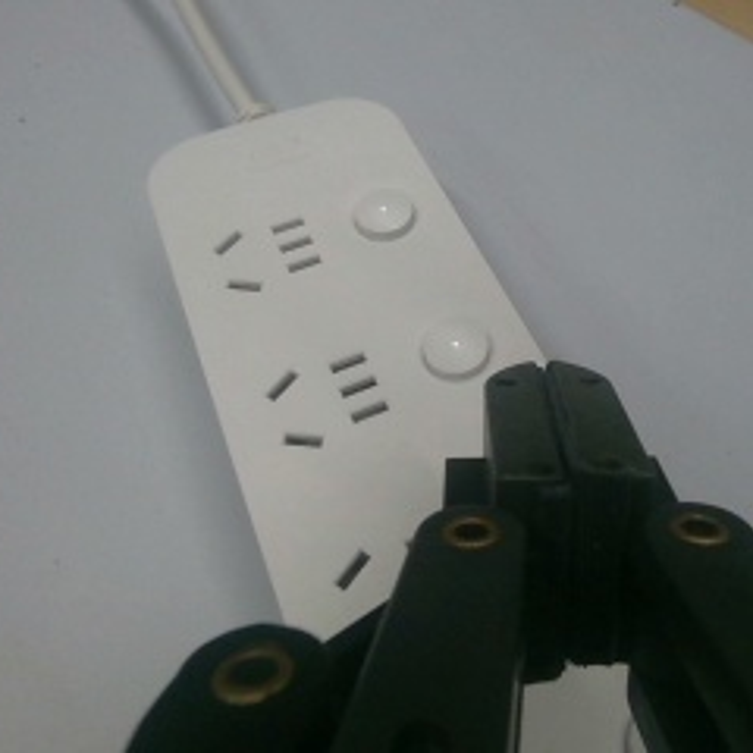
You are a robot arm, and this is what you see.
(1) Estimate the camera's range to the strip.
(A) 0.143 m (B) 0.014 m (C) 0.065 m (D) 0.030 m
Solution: A
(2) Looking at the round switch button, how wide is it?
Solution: 0.014 m
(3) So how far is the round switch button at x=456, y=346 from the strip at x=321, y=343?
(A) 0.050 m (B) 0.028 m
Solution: B
